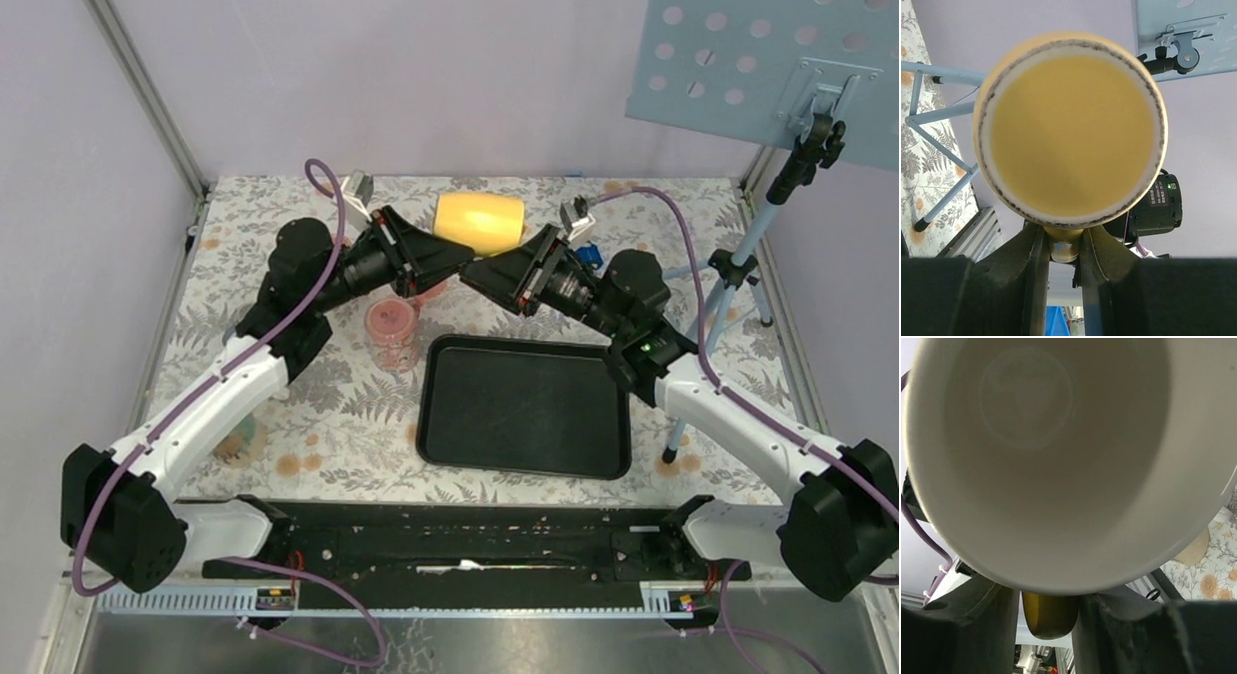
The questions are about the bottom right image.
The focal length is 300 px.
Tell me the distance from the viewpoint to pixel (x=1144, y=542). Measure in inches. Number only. 3.7
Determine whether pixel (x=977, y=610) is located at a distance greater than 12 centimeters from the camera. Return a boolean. false
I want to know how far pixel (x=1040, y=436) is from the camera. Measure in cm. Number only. 12.1
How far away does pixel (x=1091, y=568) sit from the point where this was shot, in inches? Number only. 3.5
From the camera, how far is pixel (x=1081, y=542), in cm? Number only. 9.7
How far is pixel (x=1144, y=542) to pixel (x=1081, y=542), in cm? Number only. 1.9
